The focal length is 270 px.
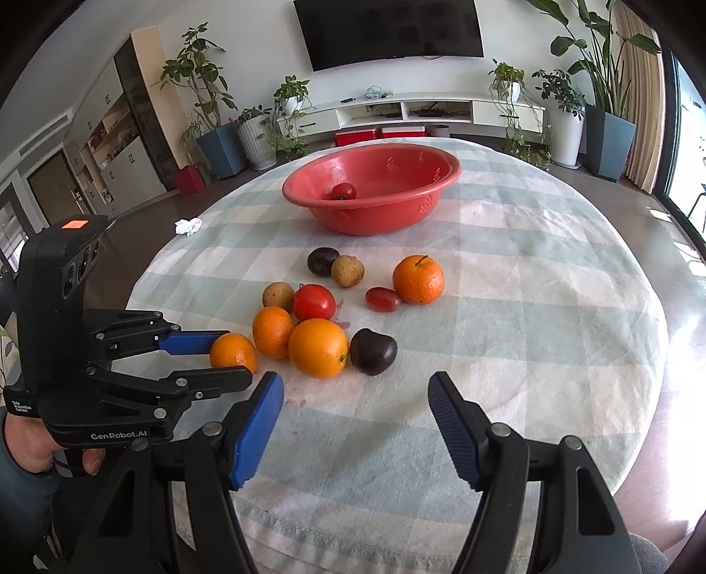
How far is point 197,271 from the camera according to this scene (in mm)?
299

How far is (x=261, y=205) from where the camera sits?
1.265ft

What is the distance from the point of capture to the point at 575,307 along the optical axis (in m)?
0.165

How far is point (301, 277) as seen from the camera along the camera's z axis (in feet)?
0.824

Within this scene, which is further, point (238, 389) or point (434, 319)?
point (434, 319)

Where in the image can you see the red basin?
[370,194]

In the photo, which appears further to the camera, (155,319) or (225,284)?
(225,284)

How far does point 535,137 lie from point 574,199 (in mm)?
1732

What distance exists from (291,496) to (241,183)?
2426mm

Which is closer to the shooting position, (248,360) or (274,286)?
(248,360)

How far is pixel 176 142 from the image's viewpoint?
6.886 feet

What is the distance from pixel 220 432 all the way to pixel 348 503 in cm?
9.0

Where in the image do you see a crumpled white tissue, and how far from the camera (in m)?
[189,226], 0.373 m

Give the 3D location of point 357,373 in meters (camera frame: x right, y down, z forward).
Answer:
(0.002, 0.044, 0.175)

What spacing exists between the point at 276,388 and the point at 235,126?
255.7cm

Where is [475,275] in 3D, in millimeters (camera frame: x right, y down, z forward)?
(101, -26, 210)

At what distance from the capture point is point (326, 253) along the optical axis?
234 mm

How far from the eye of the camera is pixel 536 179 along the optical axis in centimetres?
31.4

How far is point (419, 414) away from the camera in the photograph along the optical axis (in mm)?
147
